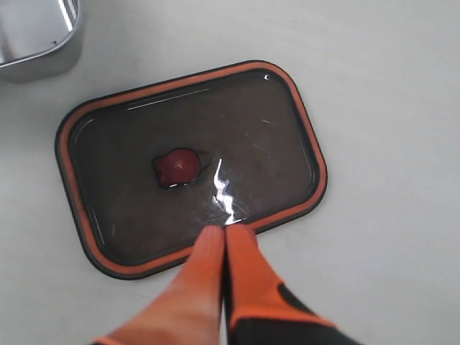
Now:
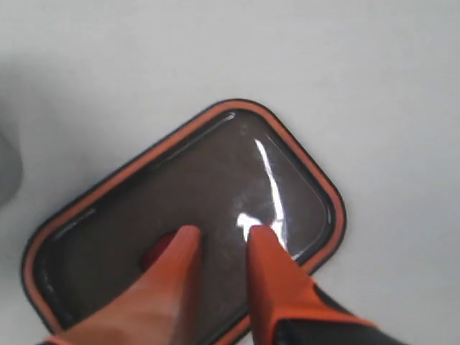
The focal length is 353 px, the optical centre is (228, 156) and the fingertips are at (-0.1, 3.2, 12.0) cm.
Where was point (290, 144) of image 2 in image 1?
[301, 114]
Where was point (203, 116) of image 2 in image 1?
[237, 67]
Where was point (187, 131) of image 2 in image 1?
[219, 75]
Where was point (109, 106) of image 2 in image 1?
[165, 31]
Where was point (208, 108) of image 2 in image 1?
[244, 62]
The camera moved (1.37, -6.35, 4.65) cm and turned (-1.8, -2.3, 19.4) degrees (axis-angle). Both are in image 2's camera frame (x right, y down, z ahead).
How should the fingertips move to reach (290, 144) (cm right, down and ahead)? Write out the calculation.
In image 1: (301, 114)
Lens distortion: small
With the camera's turn undone = (301, 114) rotated by (1.8, 2.3, -19.4) degrees = (296, 78)
Shift in y = 78 - 144 = -66 px
Pixels from centre = 78 - 156 = -78 px
Depth = (focal length * move down - pixels from centre * move ahead) / shift = (353 * (-6.35) - (-78) * 4.65) / (-66) = (-2241.55 - (-362.7)) / (-66) = -1878.85 / (-66) = 28.5 cm
Right of the camera = (x - centre x) * depth / focal length = (290 - 228) * 28.5 / 353 = 5.0 cm
Down from the camera = (y - centre y) * depth / focal length = (144 - 156) * 28.5 / 353 = -1.0 cm
Offset = (right, down, depth) - fingertips = (5.0, -1.0, 28.5) - (-0.1, 3.2, 12.0) = (5.1, -4.2, 16.5) cm
Would the fingertips close on that exact spot? no
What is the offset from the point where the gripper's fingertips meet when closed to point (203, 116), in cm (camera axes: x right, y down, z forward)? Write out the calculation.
In image 1: (237, 67)
Lens distortion: small
With the camera's turn undone = (237, 67) rotated by (1.8, 2.3, -19.4) degrees = (219, 55)
Shift in y = 55 - 116 = -61 px
Pixels from centre = 55 - 156 = -101 px
Depth = (focal length * move down - pixels from centre * move ahead) / shift = (353 * (-6.35) - (-101) * 4.65) / (-61) = (-2241.55 - (-469.65)) / (-61) = -1771.9 / (-61) = 29.0 cm
Right of the camera = (x - centre x) * depth / focal length = (203 - 228) * 29.0 / 353 = -2.1 cm
Down from the camera = (y - centre y) * depth / focal length = (116 - 156) * 29.0 / 353 = -3.3 cm
Offset = (right, down, depth) - fingertips = (-2.1, -3.3, 29.0) - (-0.1, 3.2, 12.0) = (-2.0, -6.5, 17.0) cm
Would the fingertips close on that exact spot? no
